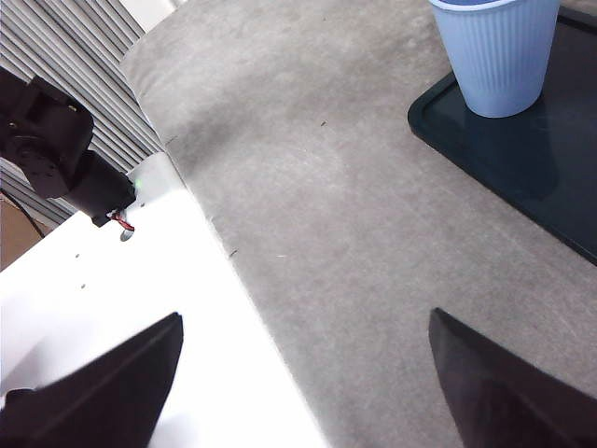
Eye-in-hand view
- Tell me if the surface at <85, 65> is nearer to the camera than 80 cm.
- No.
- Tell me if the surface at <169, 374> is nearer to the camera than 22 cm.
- Yes.
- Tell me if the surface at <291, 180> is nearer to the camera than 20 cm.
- No.
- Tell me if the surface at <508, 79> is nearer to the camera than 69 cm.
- Yes.
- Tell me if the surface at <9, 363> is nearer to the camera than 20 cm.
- No.
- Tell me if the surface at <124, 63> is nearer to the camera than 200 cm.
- Yes.
